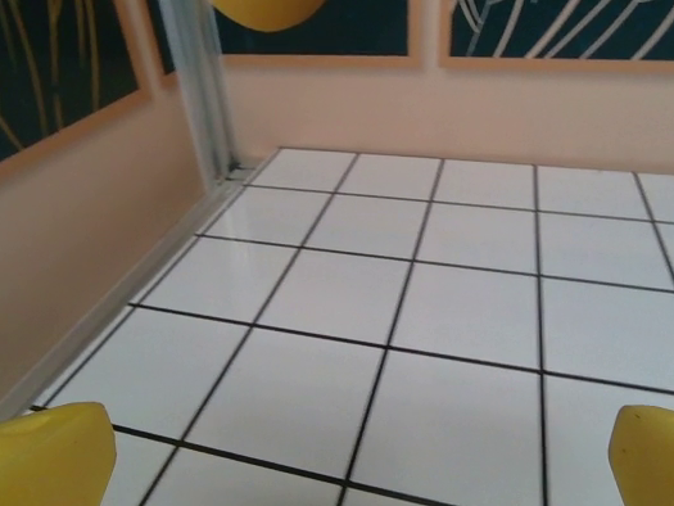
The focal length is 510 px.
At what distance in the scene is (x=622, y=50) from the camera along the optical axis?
0.464 m

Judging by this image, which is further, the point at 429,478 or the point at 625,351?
the point at 625,351

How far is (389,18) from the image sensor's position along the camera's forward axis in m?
0.508

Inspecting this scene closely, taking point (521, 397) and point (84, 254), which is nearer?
point (521, 397)

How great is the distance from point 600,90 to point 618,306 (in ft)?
0.807

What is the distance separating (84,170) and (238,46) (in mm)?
231

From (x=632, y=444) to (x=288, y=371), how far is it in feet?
0.865

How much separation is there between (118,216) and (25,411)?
0.213m

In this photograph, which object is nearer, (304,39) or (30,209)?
(30,209)

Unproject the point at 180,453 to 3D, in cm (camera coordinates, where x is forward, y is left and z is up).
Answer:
(28.9, 8.8, -11.3)

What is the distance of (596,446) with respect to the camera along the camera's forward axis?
10.67 inches

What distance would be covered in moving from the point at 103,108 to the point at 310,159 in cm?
22.4

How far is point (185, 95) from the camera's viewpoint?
57.4 cm

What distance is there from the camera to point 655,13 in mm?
441

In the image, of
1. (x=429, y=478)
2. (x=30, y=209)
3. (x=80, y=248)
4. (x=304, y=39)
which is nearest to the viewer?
(x=429, y=478)

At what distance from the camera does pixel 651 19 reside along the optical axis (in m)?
0.444

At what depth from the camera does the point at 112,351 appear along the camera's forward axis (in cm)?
36.0

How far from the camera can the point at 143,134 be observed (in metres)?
0.517

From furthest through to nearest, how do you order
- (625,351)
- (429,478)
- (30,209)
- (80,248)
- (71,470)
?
(80,248) → (30,209) → (625,351) → (429,478) → (71,470)

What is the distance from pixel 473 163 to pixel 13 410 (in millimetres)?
470

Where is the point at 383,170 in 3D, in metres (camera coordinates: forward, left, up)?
(0.560, -0.051, 0.092)

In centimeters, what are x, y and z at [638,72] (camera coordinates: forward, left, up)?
(47.0, -29.0, 17.3)

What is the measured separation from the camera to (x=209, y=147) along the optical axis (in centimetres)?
62.0
